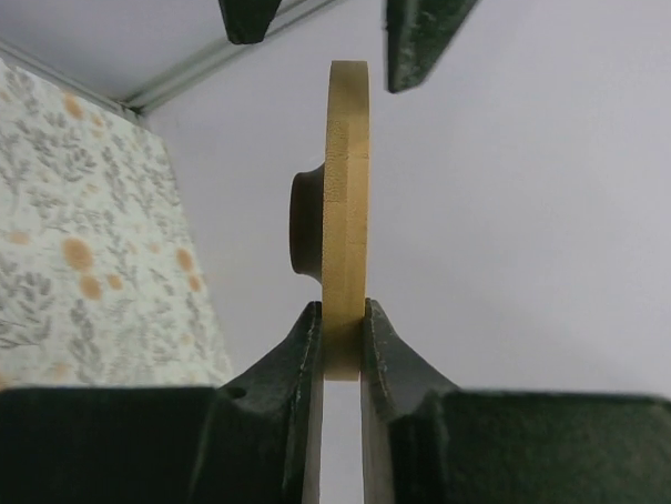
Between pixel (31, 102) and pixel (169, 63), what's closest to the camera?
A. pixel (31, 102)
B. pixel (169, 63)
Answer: A. pixel (31, 102)
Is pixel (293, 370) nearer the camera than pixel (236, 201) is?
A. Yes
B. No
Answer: A. Yes
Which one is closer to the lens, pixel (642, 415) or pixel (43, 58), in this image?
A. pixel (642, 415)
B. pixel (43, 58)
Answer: A. pixel (642, 415)
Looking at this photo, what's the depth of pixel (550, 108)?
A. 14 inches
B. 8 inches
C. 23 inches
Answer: C. 23 inches
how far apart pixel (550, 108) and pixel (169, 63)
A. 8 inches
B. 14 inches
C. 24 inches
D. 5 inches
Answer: C. 24 inches
